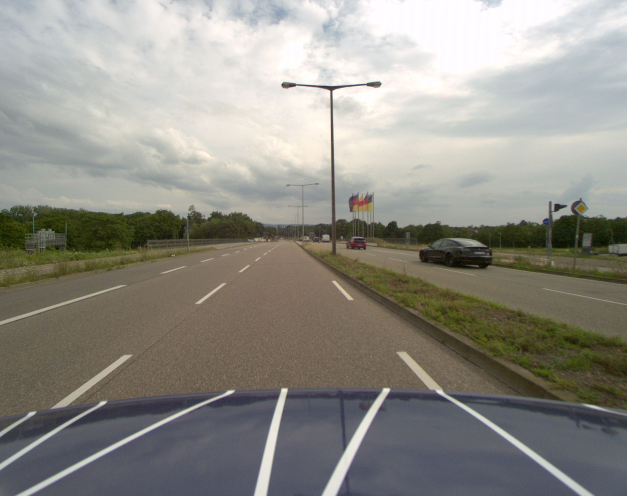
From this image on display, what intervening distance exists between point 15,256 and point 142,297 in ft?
42.3

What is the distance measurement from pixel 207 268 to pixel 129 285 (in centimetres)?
518

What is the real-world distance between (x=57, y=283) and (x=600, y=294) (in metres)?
17.9

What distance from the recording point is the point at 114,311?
22.0ft

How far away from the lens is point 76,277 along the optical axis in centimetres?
1185

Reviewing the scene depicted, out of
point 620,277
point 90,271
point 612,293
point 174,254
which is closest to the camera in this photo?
point 612,293

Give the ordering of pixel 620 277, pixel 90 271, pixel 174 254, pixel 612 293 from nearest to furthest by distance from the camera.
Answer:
pixel 612 293
pixel 620 277
pixel 90 271
pixel 174 254

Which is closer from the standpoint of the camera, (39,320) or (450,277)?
(39,320)

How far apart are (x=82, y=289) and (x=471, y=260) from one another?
1542 centimetres

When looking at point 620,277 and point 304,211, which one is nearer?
point 620,277

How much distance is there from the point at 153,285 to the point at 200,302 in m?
3.94

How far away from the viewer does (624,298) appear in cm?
885

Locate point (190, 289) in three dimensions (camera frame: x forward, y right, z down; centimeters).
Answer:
(949, -404, 133)

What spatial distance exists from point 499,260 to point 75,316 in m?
14.9

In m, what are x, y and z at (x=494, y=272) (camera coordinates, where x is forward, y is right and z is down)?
(14.15, 7.81, 1.06)

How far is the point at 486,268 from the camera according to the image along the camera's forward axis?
13.5 meters

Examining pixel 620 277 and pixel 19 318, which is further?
pixel 620 277

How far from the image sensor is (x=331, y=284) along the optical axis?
393 inches

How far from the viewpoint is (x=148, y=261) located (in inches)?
732

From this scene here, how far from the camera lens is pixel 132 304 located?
24.4 feet

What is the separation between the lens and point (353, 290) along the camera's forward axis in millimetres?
8875

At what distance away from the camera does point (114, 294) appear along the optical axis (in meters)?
8.77

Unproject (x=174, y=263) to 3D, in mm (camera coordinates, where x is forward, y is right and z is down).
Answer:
(18733, -9064, 977)
